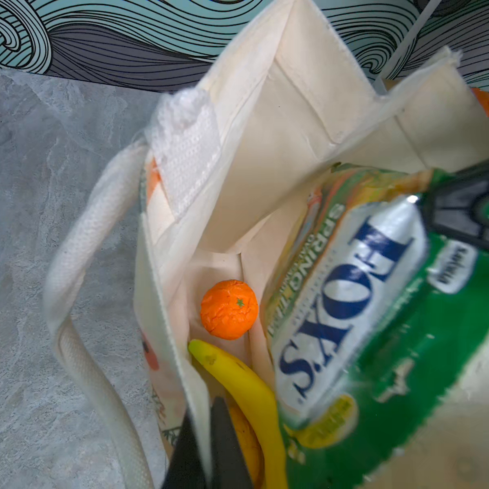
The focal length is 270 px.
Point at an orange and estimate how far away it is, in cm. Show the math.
Pixel: (229, 304)
Endpoints: (207, 330), (250, 288)
Apparent size = sqrt((250 - 207)**2 + (330 - 288)**2) = 60 px
Physical size ~ 6.8 cm
Distance = focal length * physical size / apparent size = 270 * 6.8 / 60 = 30.6 cm
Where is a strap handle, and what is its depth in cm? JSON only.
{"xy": [115, 190], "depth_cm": 9.1}
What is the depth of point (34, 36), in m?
0.46
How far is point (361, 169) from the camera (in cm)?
13.6
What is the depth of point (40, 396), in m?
0.30
